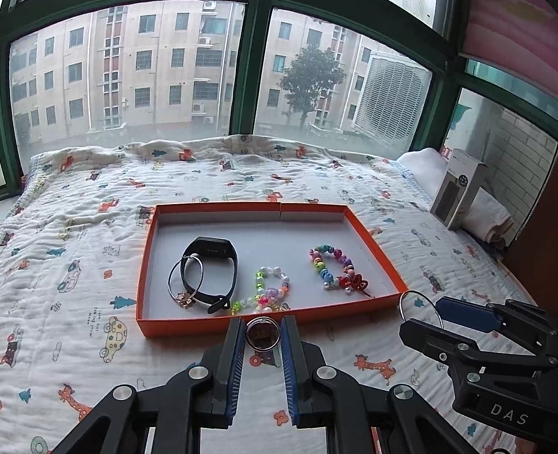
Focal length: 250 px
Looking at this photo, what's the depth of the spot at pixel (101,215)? around 32.7 cm
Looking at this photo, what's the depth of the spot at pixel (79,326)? around 18.7 cm
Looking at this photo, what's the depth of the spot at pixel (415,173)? around 66.7 cm
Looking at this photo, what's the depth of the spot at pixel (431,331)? around 12.4 cm
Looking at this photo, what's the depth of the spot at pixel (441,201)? around 51.5 cm
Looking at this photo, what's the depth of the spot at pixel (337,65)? around 55.2 cm
